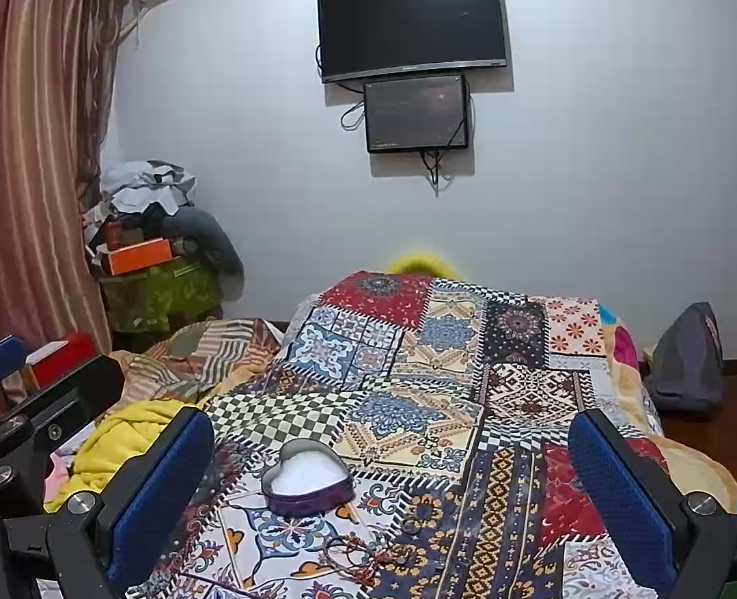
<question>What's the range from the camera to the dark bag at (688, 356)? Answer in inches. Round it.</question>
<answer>48</answer>
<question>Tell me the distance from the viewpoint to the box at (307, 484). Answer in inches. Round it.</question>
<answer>17</answer>
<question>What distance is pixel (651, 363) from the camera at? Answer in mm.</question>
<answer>1402</answer>
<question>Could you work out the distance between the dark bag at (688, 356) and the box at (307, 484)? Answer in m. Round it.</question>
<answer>1.46</answer>
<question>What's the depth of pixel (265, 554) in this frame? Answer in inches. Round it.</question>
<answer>14</answer>
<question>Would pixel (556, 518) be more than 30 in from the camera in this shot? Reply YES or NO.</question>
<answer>NO.</answer>
